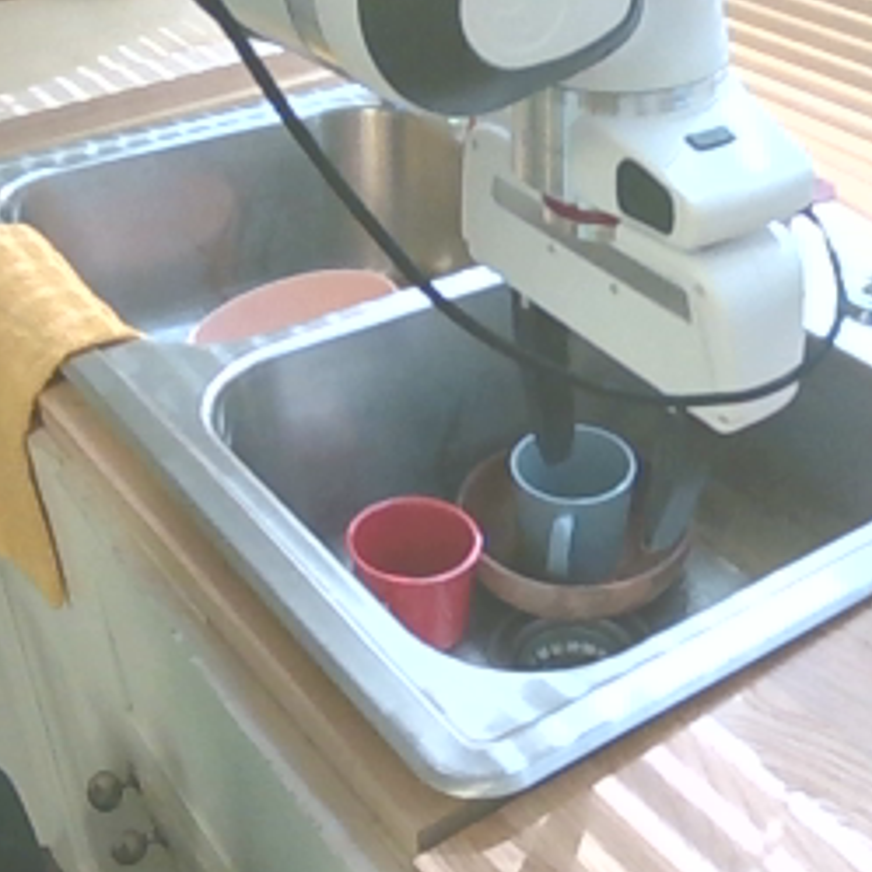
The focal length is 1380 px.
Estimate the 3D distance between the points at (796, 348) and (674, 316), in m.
0.049
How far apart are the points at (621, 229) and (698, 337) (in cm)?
5.1
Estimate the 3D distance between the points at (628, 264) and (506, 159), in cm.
8.7
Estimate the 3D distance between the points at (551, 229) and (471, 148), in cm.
6.4
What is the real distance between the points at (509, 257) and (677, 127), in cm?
14.0
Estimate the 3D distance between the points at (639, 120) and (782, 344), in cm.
10.1
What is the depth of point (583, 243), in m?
0.587
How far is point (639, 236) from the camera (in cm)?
52.9
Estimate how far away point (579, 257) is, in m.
0.589
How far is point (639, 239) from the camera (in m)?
0.530
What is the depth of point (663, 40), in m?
0.501
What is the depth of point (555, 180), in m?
0.540
